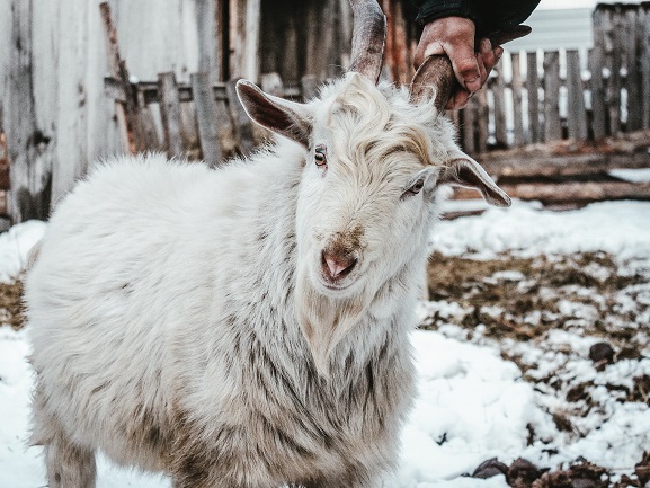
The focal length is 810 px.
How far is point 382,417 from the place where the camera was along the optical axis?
3.04m

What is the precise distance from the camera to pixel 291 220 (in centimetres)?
302

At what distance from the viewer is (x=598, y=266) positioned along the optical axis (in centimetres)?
804

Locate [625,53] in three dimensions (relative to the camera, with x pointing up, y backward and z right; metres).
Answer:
(2.95, -12.59, 4.65)

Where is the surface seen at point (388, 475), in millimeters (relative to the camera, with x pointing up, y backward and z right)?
(-923, -3240, 252)

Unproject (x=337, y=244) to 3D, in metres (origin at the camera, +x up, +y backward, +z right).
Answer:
(0.00, -2.50, 0.04)

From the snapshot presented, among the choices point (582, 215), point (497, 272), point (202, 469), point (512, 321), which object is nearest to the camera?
point (202, 469)

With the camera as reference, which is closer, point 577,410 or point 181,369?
point 181,369

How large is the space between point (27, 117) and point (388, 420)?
6.32 meters

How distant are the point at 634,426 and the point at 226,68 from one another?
23.3 feet

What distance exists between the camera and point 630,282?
735cm

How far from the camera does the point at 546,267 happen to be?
26.3 ft

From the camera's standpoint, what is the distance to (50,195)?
27.1 feet

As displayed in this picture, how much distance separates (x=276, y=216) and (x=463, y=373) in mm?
2579

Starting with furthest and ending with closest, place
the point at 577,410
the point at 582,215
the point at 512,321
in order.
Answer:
the point at 582,215 → the point at 512,321 → the point at 577,410

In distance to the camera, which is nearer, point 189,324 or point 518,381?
point 189,324

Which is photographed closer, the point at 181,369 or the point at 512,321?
the point at 181,369

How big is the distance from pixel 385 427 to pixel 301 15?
33.5ft

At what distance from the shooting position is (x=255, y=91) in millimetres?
2935

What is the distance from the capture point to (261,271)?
3.02 metres

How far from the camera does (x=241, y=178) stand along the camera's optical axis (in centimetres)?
338

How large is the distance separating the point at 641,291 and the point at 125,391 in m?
5.29

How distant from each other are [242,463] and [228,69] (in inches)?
313
